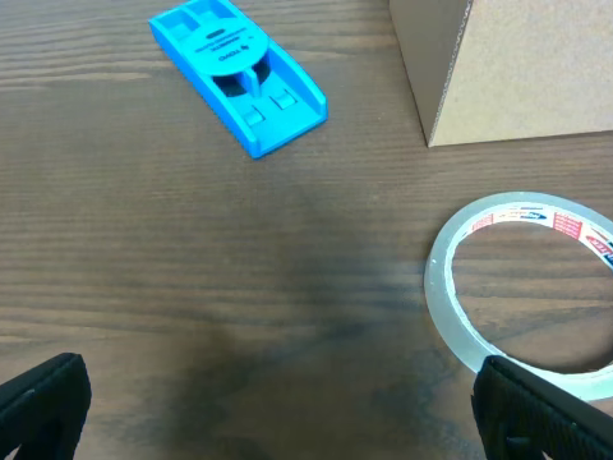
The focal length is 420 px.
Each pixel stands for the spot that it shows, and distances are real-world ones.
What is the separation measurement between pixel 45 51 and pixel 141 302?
0.233 meters

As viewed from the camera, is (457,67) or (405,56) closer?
(457,67)

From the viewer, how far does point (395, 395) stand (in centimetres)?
17.1

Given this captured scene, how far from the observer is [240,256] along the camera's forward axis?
0.206 meters

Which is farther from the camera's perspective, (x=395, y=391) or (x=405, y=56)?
(x=405, y=56)

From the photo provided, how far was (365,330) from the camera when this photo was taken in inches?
7.28

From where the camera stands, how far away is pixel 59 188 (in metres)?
0.233

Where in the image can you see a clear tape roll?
[549,300]

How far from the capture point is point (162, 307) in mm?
194

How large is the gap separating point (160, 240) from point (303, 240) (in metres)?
0.075

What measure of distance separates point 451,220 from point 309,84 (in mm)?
108

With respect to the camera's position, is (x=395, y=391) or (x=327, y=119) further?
(x=327, y=119)

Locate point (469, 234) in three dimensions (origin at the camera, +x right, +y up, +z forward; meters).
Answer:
(0.078, -0.002, 0.206)

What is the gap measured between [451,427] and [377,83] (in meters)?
0.195

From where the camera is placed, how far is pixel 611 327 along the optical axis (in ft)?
0.596

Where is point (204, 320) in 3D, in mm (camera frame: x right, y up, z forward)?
(-47, -42, 190)

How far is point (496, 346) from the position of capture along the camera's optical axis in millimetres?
180

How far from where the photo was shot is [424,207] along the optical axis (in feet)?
0.707
